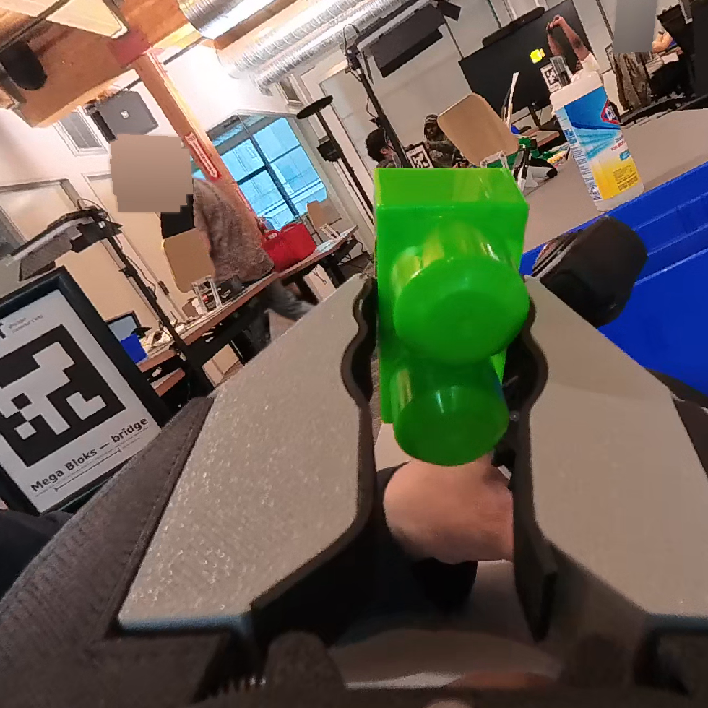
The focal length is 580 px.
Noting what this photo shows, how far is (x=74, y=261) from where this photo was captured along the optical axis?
4.598 m

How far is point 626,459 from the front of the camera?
7.8 centimetres

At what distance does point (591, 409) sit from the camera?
8.7 centimetres

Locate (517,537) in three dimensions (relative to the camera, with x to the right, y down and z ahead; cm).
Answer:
(2.2, 2.4, 7.5)

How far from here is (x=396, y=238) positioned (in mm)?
115

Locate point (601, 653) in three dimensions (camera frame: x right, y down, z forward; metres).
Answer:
(0.026, 0.030, 0.057)

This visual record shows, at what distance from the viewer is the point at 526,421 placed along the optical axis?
3.39 inches

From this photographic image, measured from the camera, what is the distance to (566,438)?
0.082 meters

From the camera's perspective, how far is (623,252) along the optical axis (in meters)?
0.186

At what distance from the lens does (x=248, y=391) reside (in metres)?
0.099

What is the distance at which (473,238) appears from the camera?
0.109 meters
